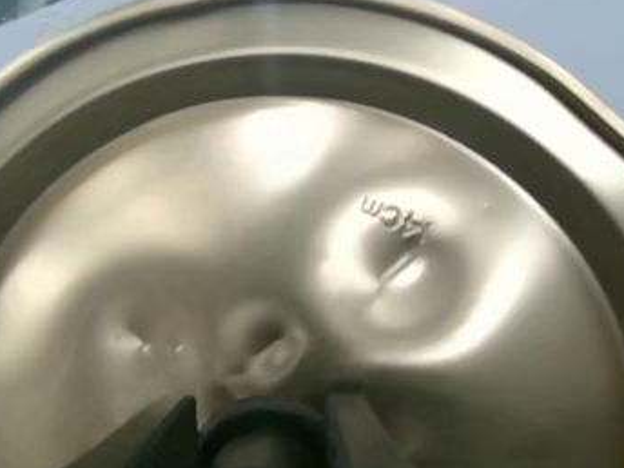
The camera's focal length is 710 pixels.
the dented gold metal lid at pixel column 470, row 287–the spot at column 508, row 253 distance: 11 mm.
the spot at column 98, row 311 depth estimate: 156 mm.
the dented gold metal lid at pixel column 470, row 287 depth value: 149 mm.
